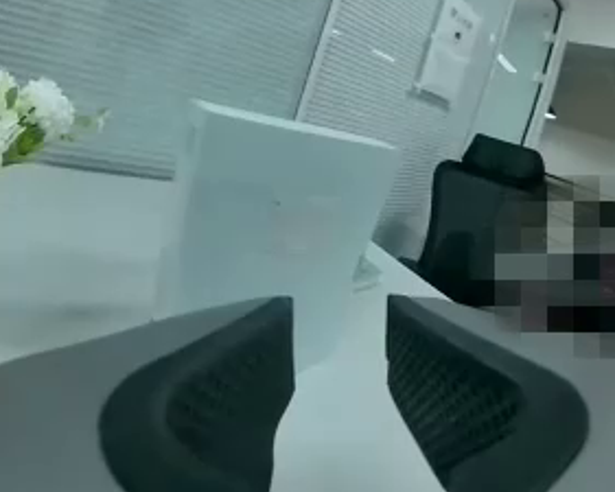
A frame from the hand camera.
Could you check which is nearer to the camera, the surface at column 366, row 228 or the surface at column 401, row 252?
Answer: the surface at column 366, row 228
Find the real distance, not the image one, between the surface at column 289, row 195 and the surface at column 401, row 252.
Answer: 1732 millimeters
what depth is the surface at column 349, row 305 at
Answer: 700 millimeters
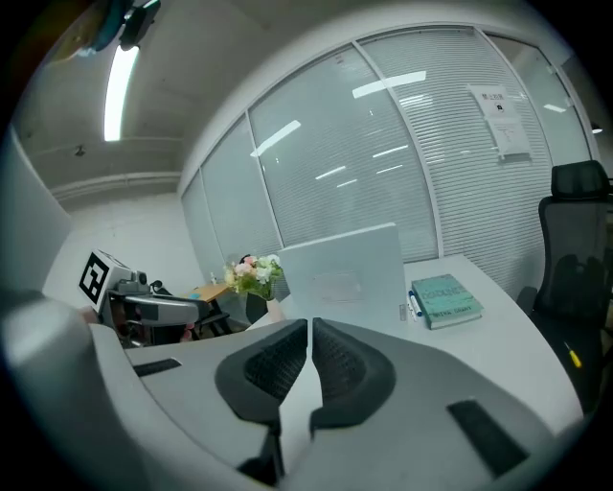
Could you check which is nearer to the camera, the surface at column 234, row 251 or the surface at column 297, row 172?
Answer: the surface at column 297, row 172
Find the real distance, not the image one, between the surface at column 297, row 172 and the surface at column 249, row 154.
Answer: 635 millimeters
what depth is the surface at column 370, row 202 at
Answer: 888 millimeters
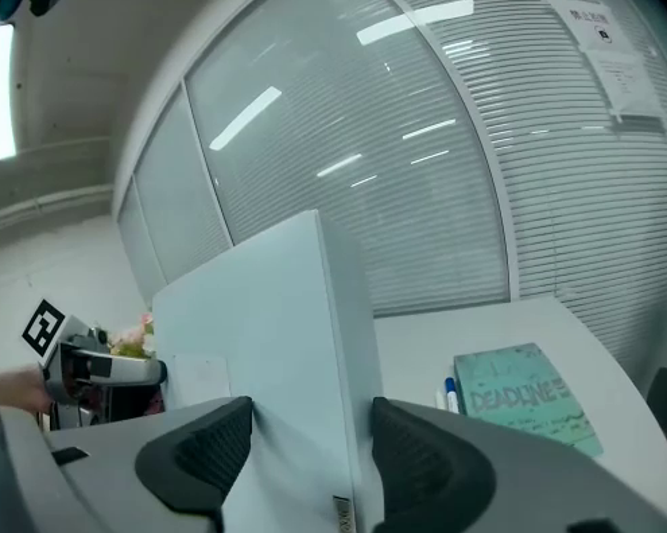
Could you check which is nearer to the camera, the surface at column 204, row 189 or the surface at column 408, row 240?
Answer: the surface at column 408, row 240
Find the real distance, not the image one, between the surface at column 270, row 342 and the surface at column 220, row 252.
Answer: 1242 millimeters
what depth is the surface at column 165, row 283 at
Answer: 1640 millimeters
